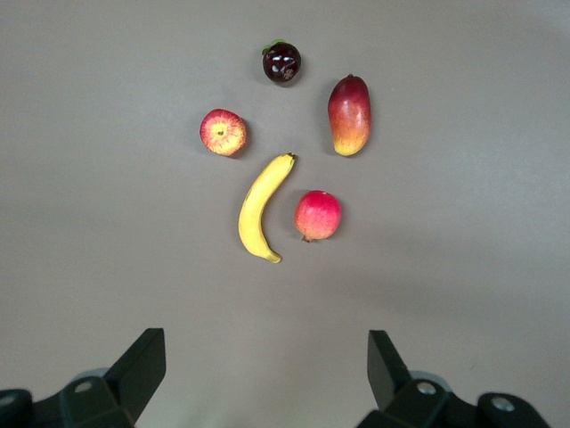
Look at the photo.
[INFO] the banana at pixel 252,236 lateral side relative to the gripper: Left
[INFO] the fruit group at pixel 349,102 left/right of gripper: Right
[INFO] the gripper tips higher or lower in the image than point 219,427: Higher
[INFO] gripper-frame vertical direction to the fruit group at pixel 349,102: Up
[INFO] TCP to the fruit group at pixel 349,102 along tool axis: 380 mm
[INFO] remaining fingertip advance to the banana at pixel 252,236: 428 mm
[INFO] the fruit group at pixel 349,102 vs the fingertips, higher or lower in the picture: Higher
